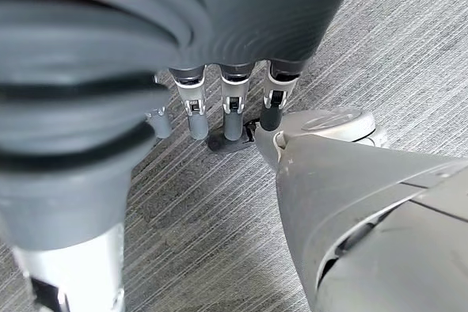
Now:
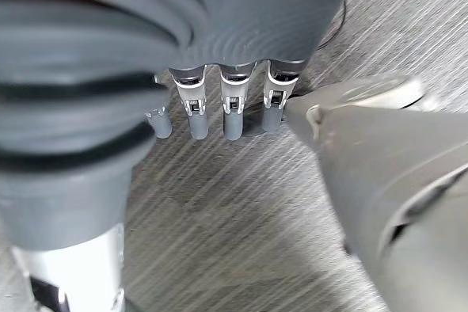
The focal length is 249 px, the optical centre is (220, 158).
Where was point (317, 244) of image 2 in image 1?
[281, 263]
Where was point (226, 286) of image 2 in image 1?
[188, 307]
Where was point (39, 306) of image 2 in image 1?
on the gripper
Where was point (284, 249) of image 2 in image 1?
[249, 269]
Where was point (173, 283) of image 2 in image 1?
[132, 304]
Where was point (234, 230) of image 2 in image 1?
[199, 247]
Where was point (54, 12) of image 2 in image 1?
on the gripper
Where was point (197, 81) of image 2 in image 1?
on the gripper
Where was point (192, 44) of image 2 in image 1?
on the gripper
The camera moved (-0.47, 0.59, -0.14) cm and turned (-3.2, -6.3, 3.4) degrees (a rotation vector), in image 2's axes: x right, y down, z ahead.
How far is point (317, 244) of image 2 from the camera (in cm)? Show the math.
In image 1: (281, 263)
Lens distortion: small
Corrected for the turn = (281, 263) rotated by (3.2, 6.3, -3.4) degrees = (315, 246)
Shift in x = 315 − 317 = -2 px, too small to triangulate
Depth by eye ≈ 60.2 cm
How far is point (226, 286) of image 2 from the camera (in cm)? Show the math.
In image 1: (188, 307)
Lens distortion: small
Corrected for the turn = (188, 307) rotated by (3.2, 6.3, -3.4) degrees = (224, 289)
Shift in y = 289 − 286 = 3 px, too small to triangulate
Depth by eye ≈ 67.9 cm
